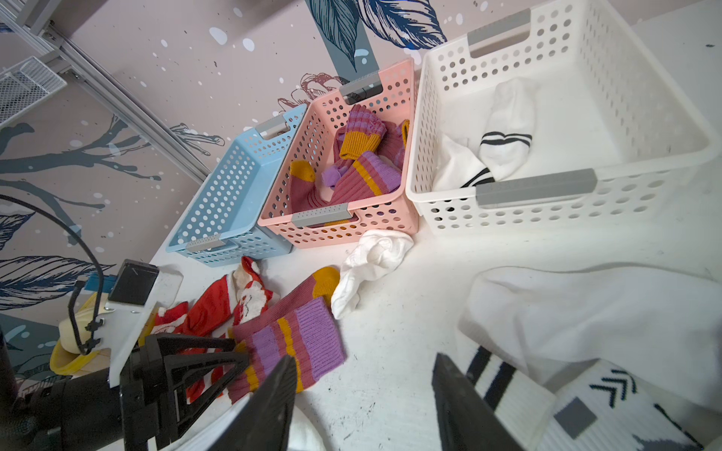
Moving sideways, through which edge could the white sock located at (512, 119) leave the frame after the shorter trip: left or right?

Right

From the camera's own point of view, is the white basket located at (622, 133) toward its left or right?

Right

